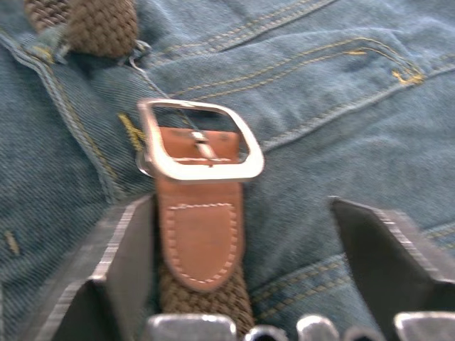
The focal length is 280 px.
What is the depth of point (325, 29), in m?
0.17
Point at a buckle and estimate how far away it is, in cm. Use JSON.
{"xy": [242, 172], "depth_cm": 10.2}
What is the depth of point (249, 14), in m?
0.17
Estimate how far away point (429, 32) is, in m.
0.18
